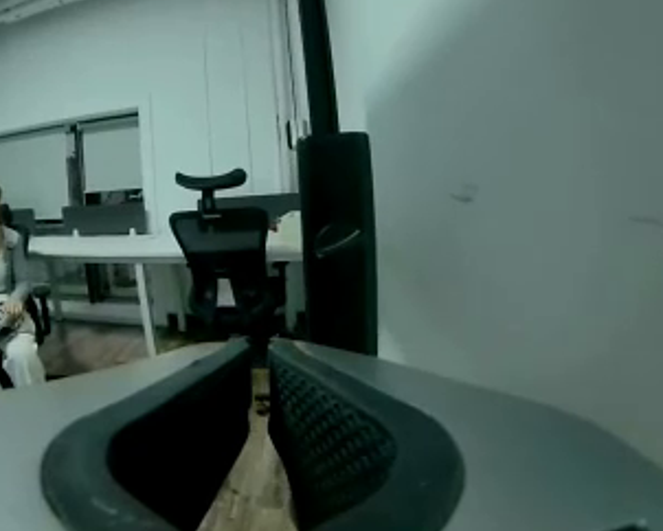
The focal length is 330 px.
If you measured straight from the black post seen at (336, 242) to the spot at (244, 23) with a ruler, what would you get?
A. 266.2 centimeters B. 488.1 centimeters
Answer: A
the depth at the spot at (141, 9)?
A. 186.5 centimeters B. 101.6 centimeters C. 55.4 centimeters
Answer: A
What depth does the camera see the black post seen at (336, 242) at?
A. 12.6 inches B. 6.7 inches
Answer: B
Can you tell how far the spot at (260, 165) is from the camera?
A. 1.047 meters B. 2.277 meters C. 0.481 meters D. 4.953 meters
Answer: B
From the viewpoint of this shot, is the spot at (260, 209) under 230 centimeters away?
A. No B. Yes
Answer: B
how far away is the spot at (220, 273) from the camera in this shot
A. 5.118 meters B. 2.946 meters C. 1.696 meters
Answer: C
